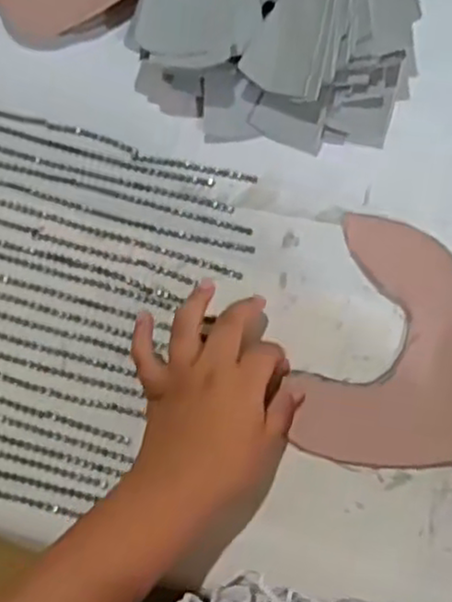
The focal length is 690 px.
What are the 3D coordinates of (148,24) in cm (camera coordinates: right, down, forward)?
(-5.2, -18.9, 48.8)

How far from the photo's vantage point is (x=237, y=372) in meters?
0.410

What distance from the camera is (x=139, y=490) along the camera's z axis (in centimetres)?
38.7

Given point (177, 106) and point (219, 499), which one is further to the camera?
point (177, 106)

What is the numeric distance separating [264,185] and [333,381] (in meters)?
0.149

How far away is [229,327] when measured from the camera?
1.392 ft

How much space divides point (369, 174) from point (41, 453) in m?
0.296

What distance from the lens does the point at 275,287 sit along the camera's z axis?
0.485 metres

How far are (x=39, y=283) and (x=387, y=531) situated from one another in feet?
0.954

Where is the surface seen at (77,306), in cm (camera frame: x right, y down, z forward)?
(-10.2, 0.4, 49.5)

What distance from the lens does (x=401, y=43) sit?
0.469 m

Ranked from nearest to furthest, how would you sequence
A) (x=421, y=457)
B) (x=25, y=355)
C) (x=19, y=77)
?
(x=421, y=457) → (x=25, y=355) → (x=19, y=77)

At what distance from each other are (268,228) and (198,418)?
0.158 m

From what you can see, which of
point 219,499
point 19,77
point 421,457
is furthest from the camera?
point 19,77

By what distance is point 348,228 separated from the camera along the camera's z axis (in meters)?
0.488

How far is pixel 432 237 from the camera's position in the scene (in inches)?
18.83

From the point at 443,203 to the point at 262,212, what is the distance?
12.9cm

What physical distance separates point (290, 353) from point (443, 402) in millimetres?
107

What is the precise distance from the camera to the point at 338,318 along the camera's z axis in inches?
18.60

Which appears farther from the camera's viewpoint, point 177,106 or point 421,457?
point 177,106

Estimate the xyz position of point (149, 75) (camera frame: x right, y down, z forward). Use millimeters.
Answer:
(-55, -167, 527)

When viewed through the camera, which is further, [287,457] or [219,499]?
[287,457]

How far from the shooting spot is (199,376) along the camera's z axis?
0.408 meters
